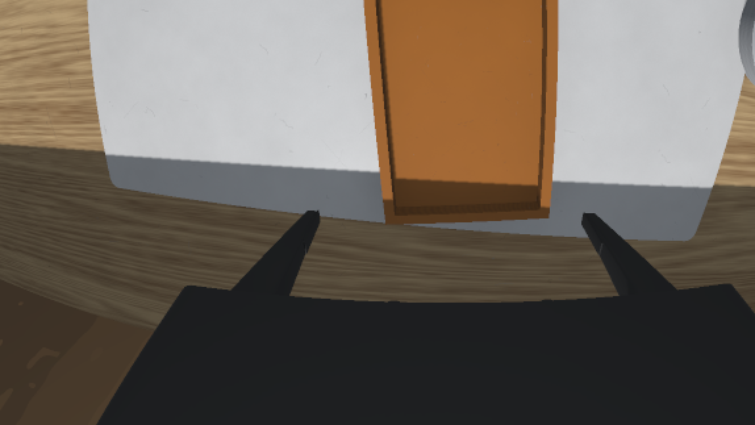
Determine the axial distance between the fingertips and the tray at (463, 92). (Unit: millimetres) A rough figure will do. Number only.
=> 122
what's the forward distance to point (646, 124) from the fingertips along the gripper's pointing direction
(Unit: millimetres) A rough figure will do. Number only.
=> 122
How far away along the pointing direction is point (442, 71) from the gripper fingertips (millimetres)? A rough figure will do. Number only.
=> 122
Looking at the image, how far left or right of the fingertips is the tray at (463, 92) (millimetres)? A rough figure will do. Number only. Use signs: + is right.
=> +12
